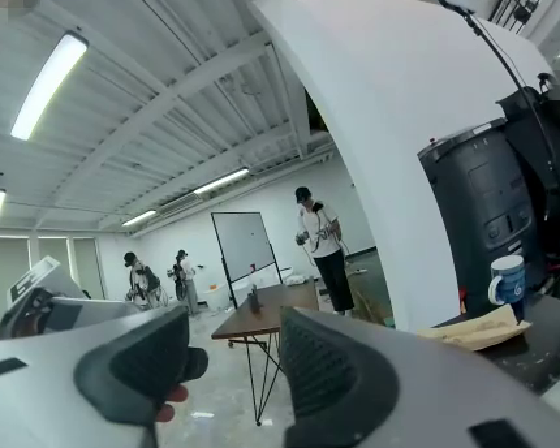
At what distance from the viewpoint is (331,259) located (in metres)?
2.53

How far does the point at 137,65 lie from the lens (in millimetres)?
1068

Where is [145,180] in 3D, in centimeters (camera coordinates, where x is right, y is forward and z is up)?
(-268.9, 330.3, 88.7)

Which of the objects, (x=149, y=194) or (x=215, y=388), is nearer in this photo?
(x=215, y=388)

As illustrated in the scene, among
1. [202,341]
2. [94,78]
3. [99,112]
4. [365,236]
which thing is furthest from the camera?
[365,236]

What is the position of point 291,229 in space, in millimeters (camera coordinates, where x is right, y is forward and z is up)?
(273, 4860, -143)

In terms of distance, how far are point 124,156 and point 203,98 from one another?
163.3cm

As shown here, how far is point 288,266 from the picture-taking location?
4.85m

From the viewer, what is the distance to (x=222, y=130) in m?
2.80

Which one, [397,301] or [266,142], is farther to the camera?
[266,142]

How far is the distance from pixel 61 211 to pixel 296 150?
5638 millimetres

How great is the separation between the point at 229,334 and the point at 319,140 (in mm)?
3926

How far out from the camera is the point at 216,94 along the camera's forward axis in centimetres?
202.4

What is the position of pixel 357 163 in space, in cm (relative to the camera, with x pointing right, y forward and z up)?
(34.3, 84.2, 25.6)

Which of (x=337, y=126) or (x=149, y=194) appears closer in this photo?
(x=337, y=126)

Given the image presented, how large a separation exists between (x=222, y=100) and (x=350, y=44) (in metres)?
1.87

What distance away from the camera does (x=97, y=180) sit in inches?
99.48

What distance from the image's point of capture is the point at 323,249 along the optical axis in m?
2.53

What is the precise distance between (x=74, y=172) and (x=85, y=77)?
1.89 metres

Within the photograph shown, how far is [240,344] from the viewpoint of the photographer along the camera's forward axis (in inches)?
95.61

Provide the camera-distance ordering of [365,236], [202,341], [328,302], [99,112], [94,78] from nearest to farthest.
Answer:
1. [94,78]
2. [99,112]
3. [202,341]
4. [328,302]
5. [365,236]

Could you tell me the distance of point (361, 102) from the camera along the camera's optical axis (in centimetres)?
81.2

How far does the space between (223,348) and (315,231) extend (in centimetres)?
201.2
